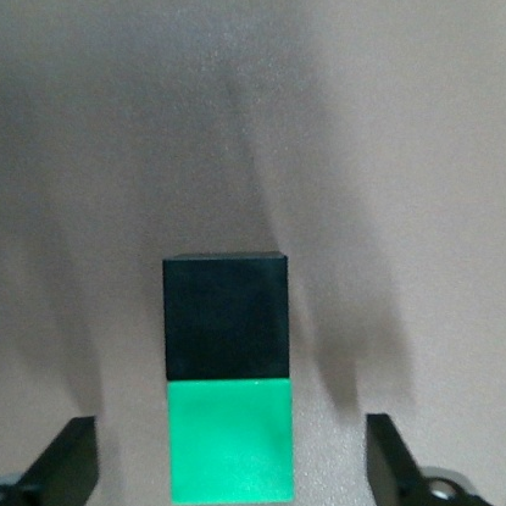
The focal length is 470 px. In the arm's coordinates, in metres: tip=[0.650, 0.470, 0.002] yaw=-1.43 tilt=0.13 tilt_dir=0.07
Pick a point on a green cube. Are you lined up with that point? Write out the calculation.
Green cube: at (232, 440)
Spot straight below the gripper: (231, 424)
Gap right in the image ≈ 0.001 m
Gap up in the image ≈ 0.008 m, after correcting for the viewing angle (in raw pixels, the point is below the landing spot)
Image right, in the arm's axes = (cos(yaw), sin(yaw)) = (cos(-1.43), sin(-1.43)) = (0.140, -0.990)
Image up, in the arm's axes = (-sin(yaw), cos(yaw)) = (0.990, 0.140)
Move = gap right · image right + gap up · image up = 0.001 · (0.140, -0.990) + 0.008 · (0.990, 0.140) = (0.008, 0.000) m
New position = tip + move = (0.650, 0.470) + (0.008, 0.000) = (0.658, 0.470) m
Length of the move = √(0.008² + 0.000²) = 0.008 m
Lined up (within 0.02 m)? 0.008 < 0.02, so yes
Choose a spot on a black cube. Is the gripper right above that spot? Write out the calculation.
Black cube: at (226, 315)
Spot straight below the gripper: (231, 424)
Gap right in the image ≈ 0.001 m
Gap up in the image ≈ 0.042 m
Image right, in the arm's axes = (cos(yaw), sin(yaw)) = (cos(-1.43), sin(-1.43)) = (0.140, -0.990)
Image up, in the arm's axes = (-sin(yaw), cos(yaw)) = (0.990, 0.140)
Move = gap right · image right + gap up · image up = 0.001 · (0.140, -0.990) + 0.042 · (0.990, 0.140) = (0.042, 0.005) m
New position = tip + move = (0.650, 0.470) + (0.042, 0.005) = (0.692, 0.475) m
Length of the move = √(0.042² + 0.005²) = 0.042 m
Lined up (within 0.02 m)? 0.042 ≥ 0.02, so no
